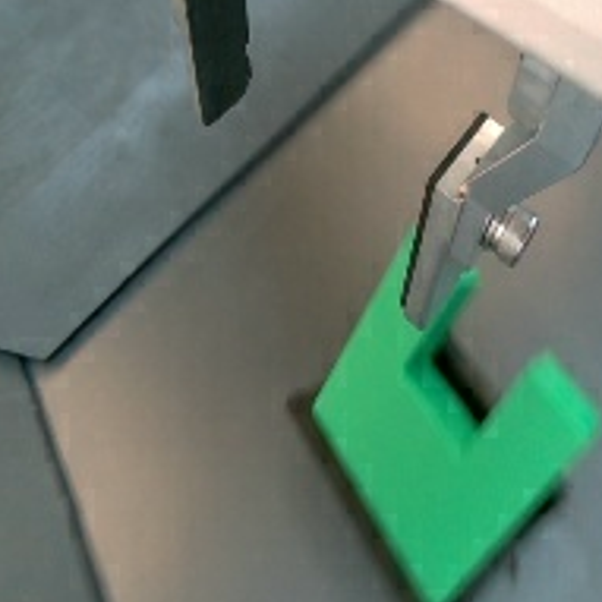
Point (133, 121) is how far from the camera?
354 mm
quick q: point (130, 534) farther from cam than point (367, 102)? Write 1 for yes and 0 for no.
0
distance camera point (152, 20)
347 mm
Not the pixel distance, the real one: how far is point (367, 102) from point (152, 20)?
167 mm
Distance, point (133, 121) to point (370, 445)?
241 mm
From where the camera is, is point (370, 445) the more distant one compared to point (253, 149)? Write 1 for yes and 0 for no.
0
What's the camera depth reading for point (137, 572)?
306 mm
